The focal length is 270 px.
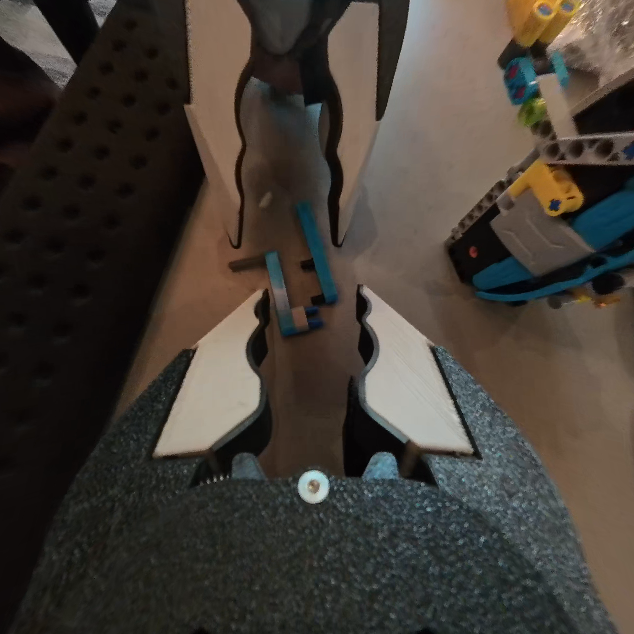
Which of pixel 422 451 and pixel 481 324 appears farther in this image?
pixel 481 324

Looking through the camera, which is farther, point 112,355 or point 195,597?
point 112,355

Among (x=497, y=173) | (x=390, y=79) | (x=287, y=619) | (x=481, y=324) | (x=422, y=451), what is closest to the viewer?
(x=287, y=619)

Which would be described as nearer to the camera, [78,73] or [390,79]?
[390,79]

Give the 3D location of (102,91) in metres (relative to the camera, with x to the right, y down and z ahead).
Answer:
(-0.139, -0.146, 0.173)

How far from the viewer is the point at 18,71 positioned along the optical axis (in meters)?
0.23

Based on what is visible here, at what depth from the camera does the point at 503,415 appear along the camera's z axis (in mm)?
69

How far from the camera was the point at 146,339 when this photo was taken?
0.16 metres

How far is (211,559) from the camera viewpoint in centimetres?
4.3

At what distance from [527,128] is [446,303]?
0.16 meters

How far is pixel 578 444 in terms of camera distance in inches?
5.91

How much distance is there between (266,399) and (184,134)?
7.27 inches

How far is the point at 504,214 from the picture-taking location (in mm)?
119

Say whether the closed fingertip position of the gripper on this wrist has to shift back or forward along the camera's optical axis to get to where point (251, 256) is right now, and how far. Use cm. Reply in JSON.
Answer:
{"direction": "forward", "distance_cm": 2.0}

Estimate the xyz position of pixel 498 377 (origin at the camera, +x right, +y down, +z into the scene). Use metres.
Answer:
(0.108, 0.036, 0.158)

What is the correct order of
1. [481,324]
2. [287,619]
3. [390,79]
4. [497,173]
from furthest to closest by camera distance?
[497,173] → [481,324] → [390,79] → [287,619]

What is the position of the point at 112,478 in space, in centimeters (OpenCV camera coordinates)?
(-4.3, 3.4, 5.6)

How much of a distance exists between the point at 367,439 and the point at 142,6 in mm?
315

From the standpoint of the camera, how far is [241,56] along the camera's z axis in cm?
10.9

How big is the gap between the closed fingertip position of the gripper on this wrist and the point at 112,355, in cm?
11.6

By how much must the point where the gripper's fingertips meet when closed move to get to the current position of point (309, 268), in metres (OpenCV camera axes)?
(-0.004, -0.016, 0.017)

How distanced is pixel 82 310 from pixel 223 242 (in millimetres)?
84

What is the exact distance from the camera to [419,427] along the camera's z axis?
2.61 inches

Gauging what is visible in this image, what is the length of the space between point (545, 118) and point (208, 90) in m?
0.13

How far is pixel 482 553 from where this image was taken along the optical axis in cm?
4.3

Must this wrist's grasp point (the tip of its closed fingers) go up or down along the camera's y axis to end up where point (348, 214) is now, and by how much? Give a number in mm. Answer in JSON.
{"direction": "up", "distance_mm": 44}

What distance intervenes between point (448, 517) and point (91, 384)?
167 millimetres
